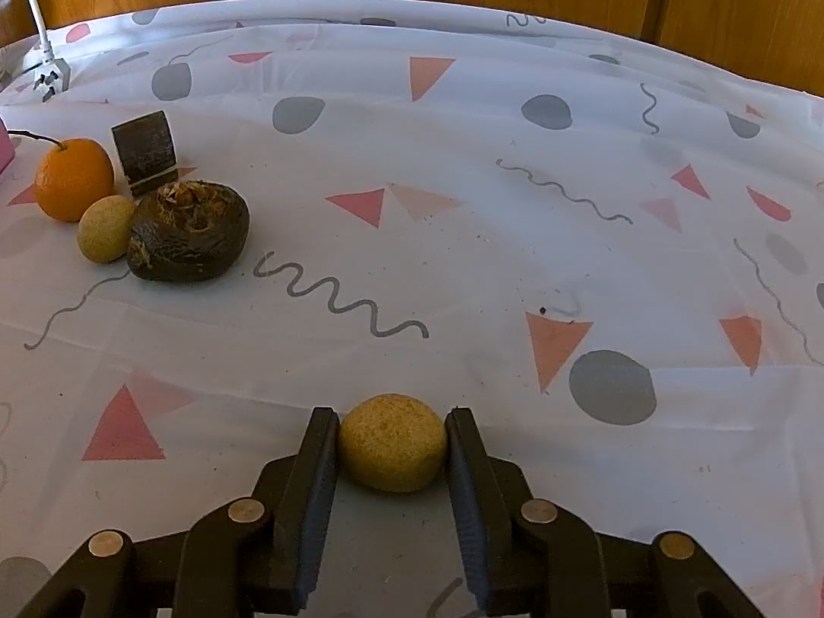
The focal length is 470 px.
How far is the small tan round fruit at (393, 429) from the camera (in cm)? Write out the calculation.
Physical size ≈ 2.5 cm
Edges: (393, 393), (393, 495)
Size in pixels = 495 − 393 = 102 px
Distance = focal length × physical size ÷ size in pixels = 470 × 2.5 ÷ 102 = 11.5 cm
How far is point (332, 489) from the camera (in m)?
0.101
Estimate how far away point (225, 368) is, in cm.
13.5
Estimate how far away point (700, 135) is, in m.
0.228
